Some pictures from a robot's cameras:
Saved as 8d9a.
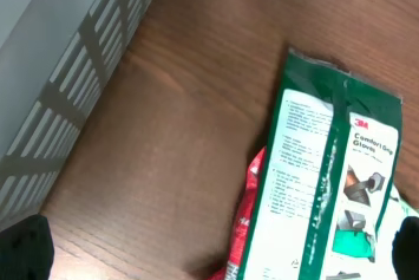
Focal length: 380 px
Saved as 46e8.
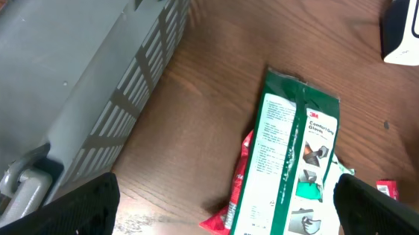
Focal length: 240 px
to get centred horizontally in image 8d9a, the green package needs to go left.
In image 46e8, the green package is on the right.
